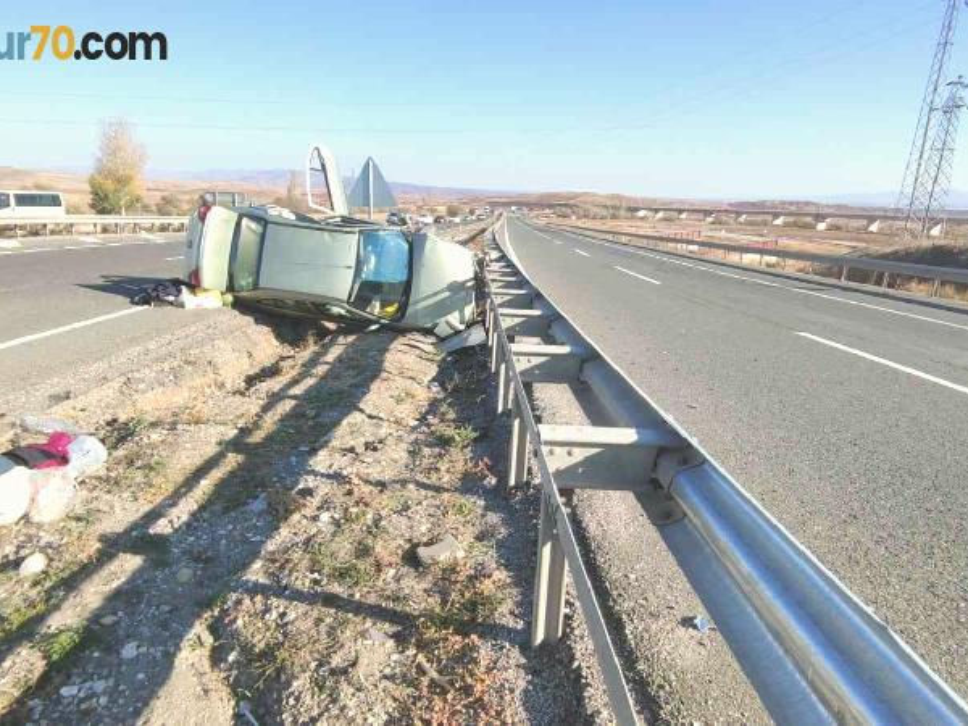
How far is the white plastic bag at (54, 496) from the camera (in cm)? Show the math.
Edge pixels: (50, 468), (50, 523)
Physical size ≈ 31.1 cm
Apparent size = 523 - 468 = 55 px
Focal length ≈ 660 px
Depth = focal length · physical size / apparent size = 660 · 31.1 / 55 = 373.2 cm
